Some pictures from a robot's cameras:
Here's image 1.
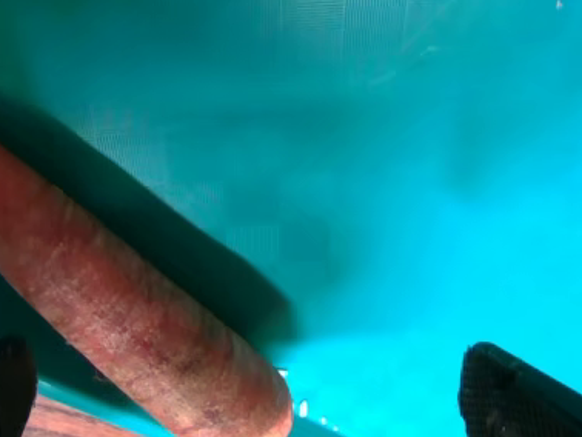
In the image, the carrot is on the left.
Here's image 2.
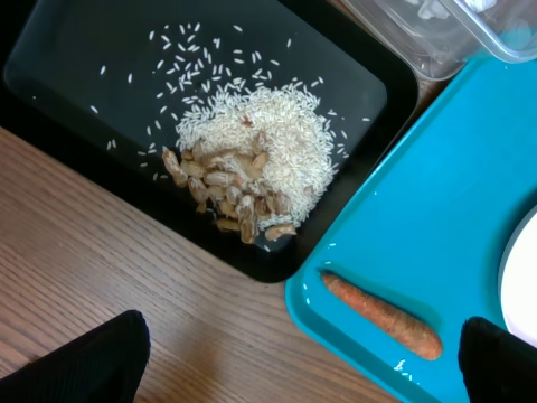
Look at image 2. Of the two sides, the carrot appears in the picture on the right.
